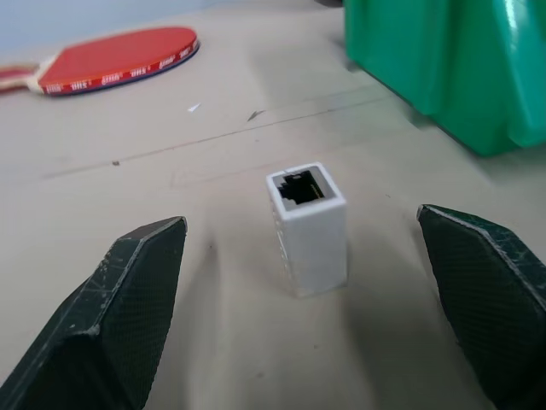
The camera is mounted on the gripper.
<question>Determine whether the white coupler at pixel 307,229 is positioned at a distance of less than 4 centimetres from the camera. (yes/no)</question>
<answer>No</answer>
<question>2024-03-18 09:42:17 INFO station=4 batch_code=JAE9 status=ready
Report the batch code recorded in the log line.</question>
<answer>JAE9</answer>
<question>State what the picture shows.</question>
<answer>Two dark gripper fingers are positioned on either side of a small white connector standing on a pale surface, with a red paddle and a green object behind it.</answer>
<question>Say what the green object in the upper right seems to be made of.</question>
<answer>Shiny plastic</answer>
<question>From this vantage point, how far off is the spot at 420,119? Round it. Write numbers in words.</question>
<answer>Seventeen centimetres</answer>
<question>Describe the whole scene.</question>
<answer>A small white piece with a square socket opening in its top stands upright on a pale, slightly marked surface, between two dark gripper fingers. Behind it, a red table tennis paddle lies at the upper left and part of a glossy green object is visible at the upper right.</answer>
